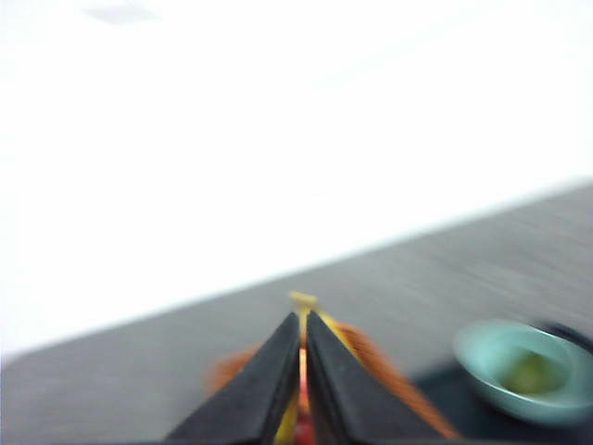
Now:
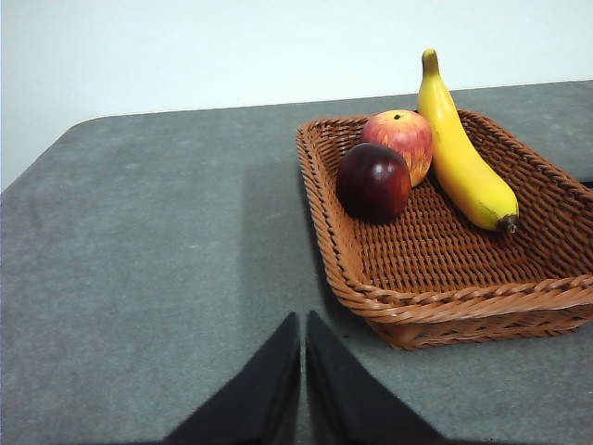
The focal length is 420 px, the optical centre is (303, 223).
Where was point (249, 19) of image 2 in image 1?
[131, 244]
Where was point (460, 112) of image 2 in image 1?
hidden
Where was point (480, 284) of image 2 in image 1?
out of view
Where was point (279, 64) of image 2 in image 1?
[165, 271]
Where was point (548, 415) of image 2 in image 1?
out of view
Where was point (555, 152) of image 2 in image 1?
[402, 325]
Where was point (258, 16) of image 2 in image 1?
[138, 240]
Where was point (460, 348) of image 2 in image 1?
out of view
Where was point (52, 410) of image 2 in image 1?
out of view
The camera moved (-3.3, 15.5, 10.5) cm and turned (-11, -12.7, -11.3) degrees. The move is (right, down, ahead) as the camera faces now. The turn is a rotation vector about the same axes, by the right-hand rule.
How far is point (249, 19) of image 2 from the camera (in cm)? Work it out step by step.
In image 1: (131, 244)
Lens distortion: small
Without the rotation = (131, 244) rotated by (11, 12.7, 11.3) degrees = (237, 141)
Parallax in y = 141 − 19 = 122 px
Pixels from centre = 141 − 223 = -82 px
Depth = (focal length × move down − pixels from centre × move ahead) / parallax = (420 × 15.5 − (-82) × 10.5) / 122 = (6510 − (-861)) / 122 = 7371 / 122 = 60.4 cm
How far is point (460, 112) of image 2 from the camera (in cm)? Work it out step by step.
In image 1: hidden, so can't triangulate
Depth by eye ≈ 43.6 cm
